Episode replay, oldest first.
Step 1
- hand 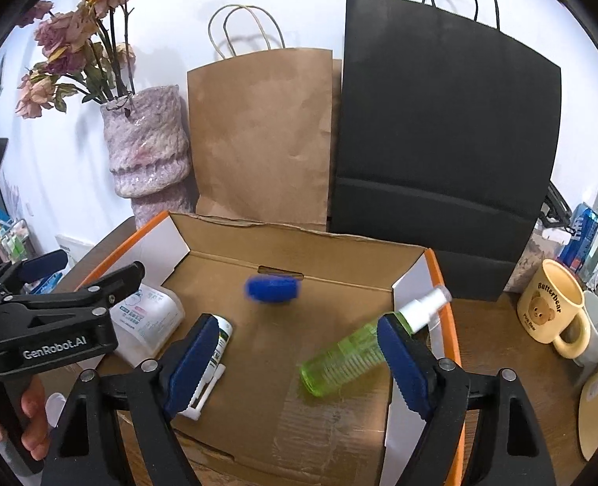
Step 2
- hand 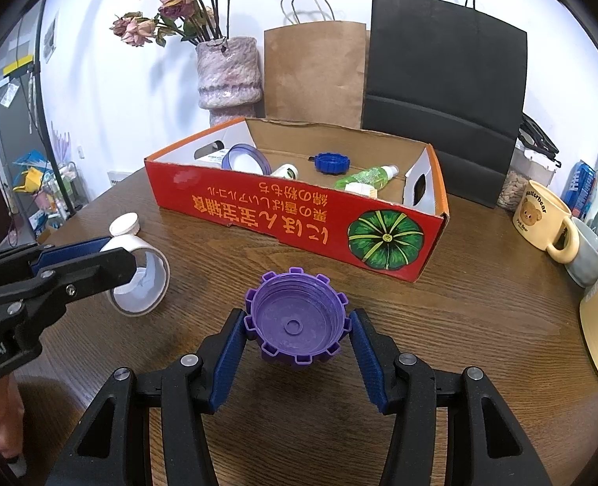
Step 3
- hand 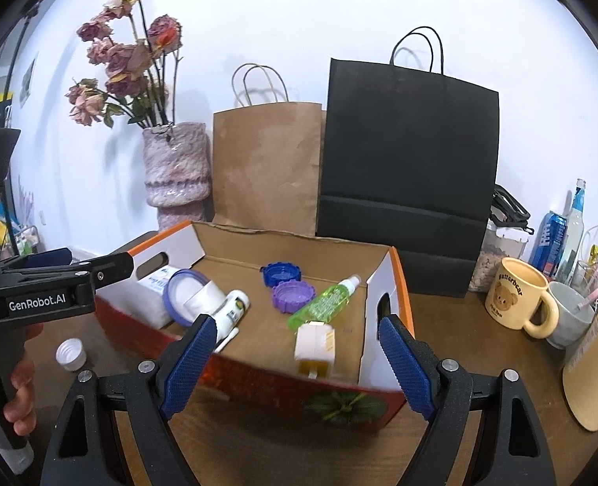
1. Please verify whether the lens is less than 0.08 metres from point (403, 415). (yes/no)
No.
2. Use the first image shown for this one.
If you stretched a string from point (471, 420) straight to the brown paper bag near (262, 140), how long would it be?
~0.365 metres.
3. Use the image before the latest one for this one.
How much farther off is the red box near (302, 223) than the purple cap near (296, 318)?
~0.083 metres.
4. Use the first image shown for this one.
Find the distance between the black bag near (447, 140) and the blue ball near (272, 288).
~0.224 metres.
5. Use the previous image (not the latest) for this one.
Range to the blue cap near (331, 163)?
~0.334 metres.
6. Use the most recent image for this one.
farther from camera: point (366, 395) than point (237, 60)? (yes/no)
No.
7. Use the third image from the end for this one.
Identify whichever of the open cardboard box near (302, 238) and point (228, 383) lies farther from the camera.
The open cardboard box near (302, 238).
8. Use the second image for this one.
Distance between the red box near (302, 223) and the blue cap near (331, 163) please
~0.173 metres.
